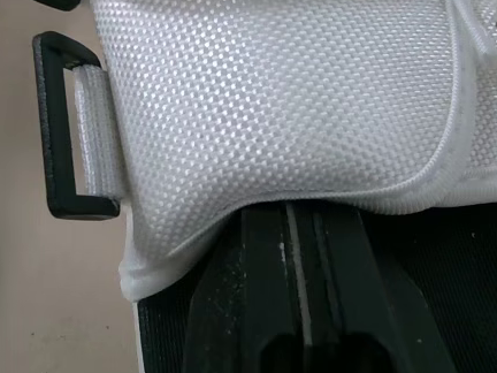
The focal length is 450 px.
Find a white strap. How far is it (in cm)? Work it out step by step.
Location: (102, 155)
Opposite edges: (90, 66), (107, 196)
Apparent size = sqrt((107 - 90)^2 + (196 - 66)^2) = 131 px
Actual size: about 2.3 cm
Distance = focal length * actual size / apparent size = 450 * 2.3 / 131 = 7.9 cm
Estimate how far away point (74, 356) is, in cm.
9.7
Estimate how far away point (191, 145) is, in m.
0.070
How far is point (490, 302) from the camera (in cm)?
8.6
